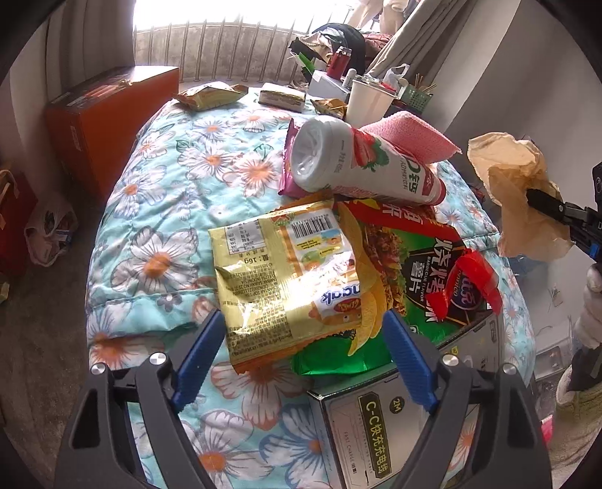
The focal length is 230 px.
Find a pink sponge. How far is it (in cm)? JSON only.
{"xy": [417, 138], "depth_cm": 18.6}
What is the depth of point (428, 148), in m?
0.194
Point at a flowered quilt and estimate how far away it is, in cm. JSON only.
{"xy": [197, 172], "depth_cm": 19.5}
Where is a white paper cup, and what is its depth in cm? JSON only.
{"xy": [368, 102], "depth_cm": 29.0}
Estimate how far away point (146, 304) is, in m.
0.126
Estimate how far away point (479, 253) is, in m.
0.184
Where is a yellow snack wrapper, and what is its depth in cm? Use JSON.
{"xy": [285, 265], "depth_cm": 14.0}
